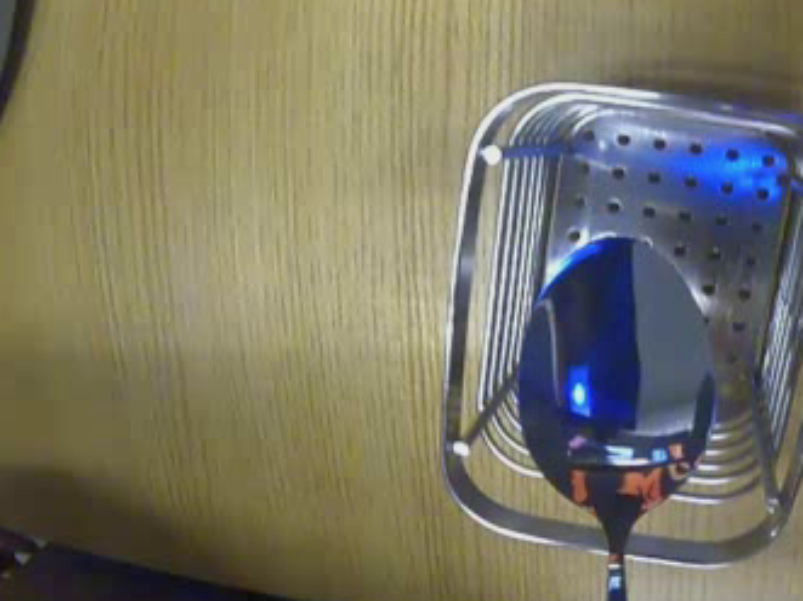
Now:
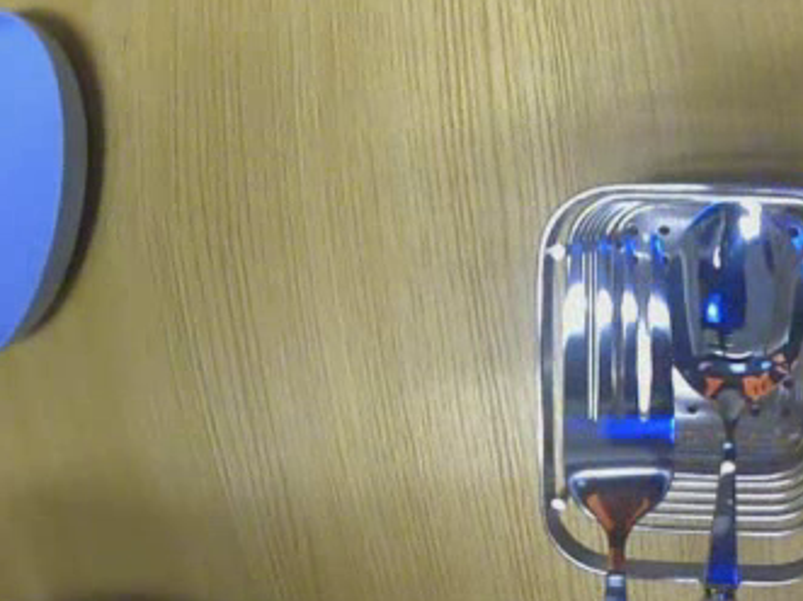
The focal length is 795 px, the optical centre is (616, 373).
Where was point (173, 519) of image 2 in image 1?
[64, 408]
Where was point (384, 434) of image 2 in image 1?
[286, 336]
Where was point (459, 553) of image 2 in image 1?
[354, 470]
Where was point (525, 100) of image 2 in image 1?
out of view
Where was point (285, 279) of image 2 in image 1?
[201, 158]
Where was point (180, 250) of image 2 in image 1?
[97, 120]
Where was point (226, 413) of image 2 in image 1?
[126, 298]
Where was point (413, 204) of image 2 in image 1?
[349, 87]
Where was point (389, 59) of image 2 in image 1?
out of view
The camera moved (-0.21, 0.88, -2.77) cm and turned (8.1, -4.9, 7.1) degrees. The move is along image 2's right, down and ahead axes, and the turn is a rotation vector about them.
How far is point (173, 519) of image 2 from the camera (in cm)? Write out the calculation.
In image 1: (64, 408)
Lens distortion: too large to triangulate
Depth ≈ 34.7 cm
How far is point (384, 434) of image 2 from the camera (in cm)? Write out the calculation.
In image 1: (286, 336)
Lens distortion: too large to triangulate
Depth ≈ 31.2 cm
